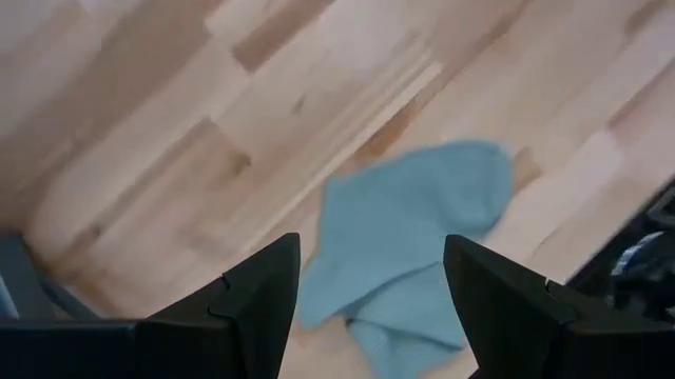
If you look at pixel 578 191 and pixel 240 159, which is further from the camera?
pixel 578 191

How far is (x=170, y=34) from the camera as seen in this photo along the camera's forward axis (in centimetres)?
22.2

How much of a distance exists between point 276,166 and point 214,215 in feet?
0.19

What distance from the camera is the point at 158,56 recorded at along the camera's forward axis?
0.22 m

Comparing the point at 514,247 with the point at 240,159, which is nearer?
the point at 240,159

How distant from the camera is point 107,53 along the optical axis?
0.709ft

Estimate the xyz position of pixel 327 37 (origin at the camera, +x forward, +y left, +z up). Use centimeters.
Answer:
(24.3, 0.9, 11.1)

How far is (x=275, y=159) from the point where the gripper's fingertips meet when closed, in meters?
0.16

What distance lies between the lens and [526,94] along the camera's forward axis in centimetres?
28.4

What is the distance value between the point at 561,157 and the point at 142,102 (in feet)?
1.11

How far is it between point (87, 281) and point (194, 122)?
5.38 inches

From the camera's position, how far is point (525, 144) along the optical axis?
0.29 metres

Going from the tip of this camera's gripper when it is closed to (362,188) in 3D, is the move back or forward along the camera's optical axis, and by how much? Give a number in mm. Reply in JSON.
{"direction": "forward", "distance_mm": 156}

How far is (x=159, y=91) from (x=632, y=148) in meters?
0.41

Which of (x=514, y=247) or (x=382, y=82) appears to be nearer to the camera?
(x=382, y=82)

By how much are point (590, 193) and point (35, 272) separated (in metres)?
0.45

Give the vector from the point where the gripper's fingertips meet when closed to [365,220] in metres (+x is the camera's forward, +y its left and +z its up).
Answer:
(0.158, -0.010, -0.003)

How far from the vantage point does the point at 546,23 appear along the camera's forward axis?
10.88 inches

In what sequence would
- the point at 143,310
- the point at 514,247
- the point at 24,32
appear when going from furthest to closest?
the point at 514,247, the point at 143,310, the point at 24,32

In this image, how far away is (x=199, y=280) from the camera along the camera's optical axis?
25.7cm

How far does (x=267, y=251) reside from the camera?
0.286 ft

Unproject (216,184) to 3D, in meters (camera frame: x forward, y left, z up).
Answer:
(0.246, 0.089, 0.006)

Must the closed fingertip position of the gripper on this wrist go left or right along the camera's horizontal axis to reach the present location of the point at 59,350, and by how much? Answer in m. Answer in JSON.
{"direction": "left", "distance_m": 0.039}

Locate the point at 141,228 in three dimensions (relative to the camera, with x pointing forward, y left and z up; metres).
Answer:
(0.241, 0.141, -0.026)

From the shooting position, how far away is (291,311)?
0.307 feet

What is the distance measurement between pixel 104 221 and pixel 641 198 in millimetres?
469

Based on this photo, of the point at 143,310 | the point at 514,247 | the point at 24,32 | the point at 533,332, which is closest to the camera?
the point at 533,332
